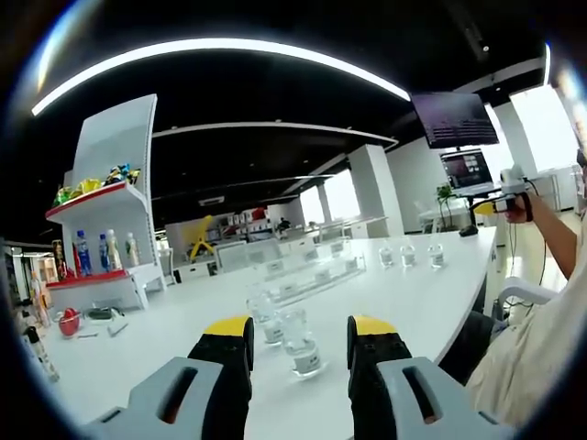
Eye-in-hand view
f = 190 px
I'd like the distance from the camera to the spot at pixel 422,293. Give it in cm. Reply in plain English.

The camera is 32.5 cm from the spot at pixel 422,293.

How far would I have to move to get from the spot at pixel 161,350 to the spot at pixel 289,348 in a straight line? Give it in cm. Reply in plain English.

Close to 30.6 cm.

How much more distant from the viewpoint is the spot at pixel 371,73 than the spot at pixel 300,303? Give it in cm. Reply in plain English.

131.2 cm farther.

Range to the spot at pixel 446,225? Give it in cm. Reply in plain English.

I'd estimate 193.4 cm.

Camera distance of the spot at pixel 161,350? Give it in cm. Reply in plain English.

26.4 cm or so.

